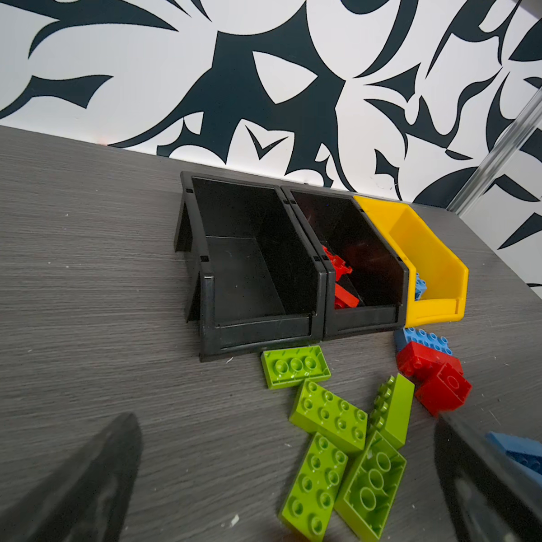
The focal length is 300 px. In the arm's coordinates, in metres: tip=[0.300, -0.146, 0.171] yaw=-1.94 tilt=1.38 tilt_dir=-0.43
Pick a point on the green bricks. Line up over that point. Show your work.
Green bricks: pixel (329, 414)
Going straight down, the gripper lands: below the image
Error right in the image ≈ 0.098 m
Error up in the image ≈ 0.087 m
Image right, in the arm's axes = (cos(yaw), sin(yaw)) = (cos(-1.94), sin(-1.94)) = (-0.361, -0.933)
Image up, in the arm's axes = (-sin(yaw), cos(yaw)) = (0.933, -0.361)
Move = error right × image right + error up × image up = 0.098 × (-0.361, -0.933) + 0.087 × (0.933, -0.361) = (0.046, -0.123) m
New position = tip + move = (0.300, -0.146) + (0.046, -0.123) = (0.346, -0.269) m
Distance to move = √(0.046² + (-0.123)²) = 0.131 m
Lined up before the move (within 0.02 m)? 0.131 ≥ 0.02, so no
